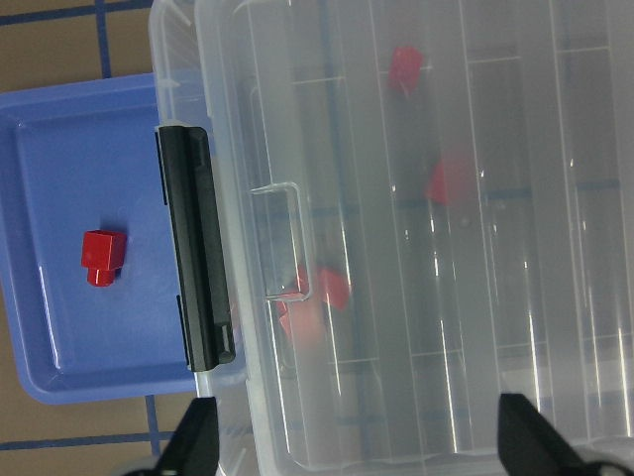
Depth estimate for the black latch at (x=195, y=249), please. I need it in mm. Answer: 325 millimeters
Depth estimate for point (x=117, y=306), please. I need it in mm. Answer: 506 millimeters
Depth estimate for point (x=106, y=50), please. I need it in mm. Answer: 486 millimeters
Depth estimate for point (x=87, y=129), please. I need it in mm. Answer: 491 millimeters
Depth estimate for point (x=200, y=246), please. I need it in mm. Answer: 328 millimeters
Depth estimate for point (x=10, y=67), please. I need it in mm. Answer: 490 millimeters
